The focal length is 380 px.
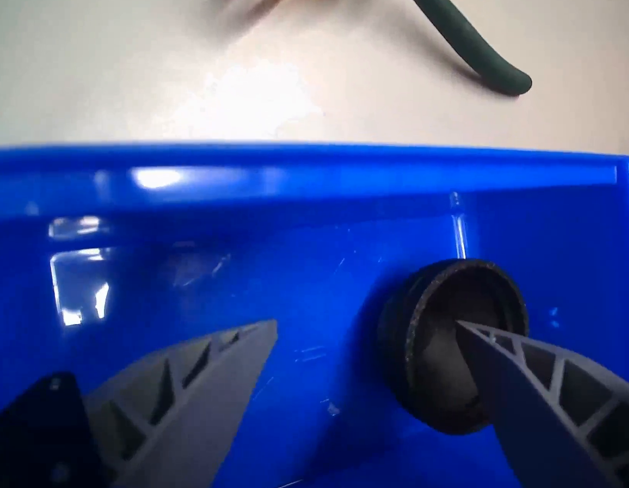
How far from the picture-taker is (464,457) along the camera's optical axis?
14.2 cm

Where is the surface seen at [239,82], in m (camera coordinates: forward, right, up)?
(0.127, -0.026, 0.055)

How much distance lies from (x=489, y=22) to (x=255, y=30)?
13.3 cm

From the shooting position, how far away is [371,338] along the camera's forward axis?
0.143m

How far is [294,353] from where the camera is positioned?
13.1 centimetres

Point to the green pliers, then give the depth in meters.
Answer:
[438, 3], 0.135 meters

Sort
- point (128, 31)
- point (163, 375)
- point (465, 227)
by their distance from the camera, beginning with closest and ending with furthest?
point (163, 375) → point (128, 31) → point (465, 227)

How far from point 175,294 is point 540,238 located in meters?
0.135

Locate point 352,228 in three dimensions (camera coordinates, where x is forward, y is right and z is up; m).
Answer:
(0.141, 0.014, 0.006)

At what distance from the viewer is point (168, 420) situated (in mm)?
71

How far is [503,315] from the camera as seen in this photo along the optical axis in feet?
0.453

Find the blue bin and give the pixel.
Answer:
[251, 177]

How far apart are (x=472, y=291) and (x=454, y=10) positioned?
115 mm

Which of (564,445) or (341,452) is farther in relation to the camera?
(341,452)

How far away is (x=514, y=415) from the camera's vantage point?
84 millimetres

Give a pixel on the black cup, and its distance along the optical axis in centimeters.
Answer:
(435, 316), 13.8 centimeters

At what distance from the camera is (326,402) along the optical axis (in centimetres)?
13.5

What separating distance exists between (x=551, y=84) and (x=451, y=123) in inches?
3.78

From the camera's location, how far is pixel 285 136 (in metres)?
0.132
